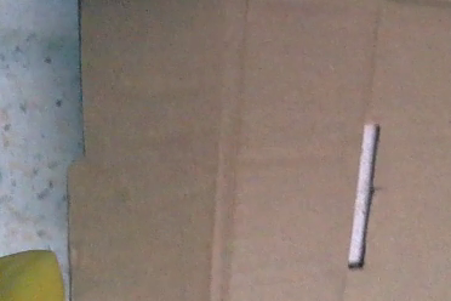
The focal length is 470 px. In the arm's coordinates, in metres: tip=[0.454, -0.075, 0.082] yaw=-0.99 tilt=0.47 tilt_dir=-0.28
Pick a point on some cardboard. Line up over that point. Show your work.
Cardboard: pixel (234, 87)
Where the gripper would land: (189, 176)
Error right in the picture ≈ 0.016 m
Error up in the picture ≈ 0.029 m
Picture right, in the arm's axes = (cos(yaw), sin(yaw)) = (cos(-0.99), sin(-0.99)) = (0.549, -0.836)
Picture up, in the arm's axes = (-sin(yaw), cos(yaw)) = (0.836, 0.549)
Move = error right × picture right + error up × picture up = 0.016 × (0.549, -0.836) + 0.029 × (0.836, 0.549) = (0.033, 0.003) m
Target = tip + move = (0.454, -0.075) + (0.033, 0.003) = (0.487, -0.072) m
Length of the move = √(0.033² + 0.003²) = 0.033 m
Already lined up (within 0.02 m)? 0.033 ≥ 0.02, so no
